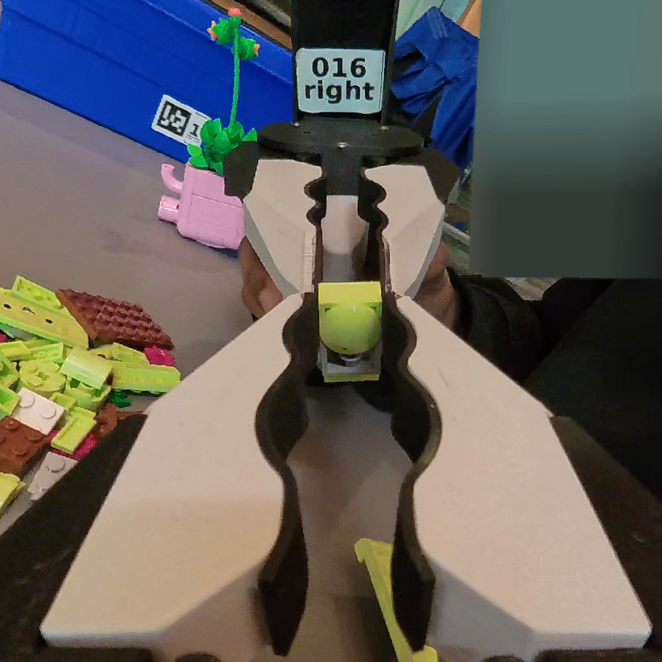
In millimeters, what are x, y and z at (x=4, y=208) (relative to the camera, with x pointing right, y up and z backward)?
(-171, 63, -325)

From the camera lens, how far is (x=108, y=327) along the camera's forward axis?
25.9 cm

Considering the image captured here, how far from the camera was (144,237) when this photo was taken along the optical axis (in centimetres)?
37.9

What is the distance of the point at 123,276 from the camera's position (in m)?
0.330

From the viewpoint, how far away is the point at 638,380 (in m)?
0.256

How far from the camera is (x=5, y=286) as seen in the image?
0.275 meters

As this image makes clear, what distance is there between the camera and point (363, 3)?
0.249m

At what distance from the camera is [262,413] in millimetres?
95

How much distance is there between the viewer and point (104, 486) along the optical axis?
8.2 cm

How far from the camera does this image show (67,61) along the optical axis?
0.465 m
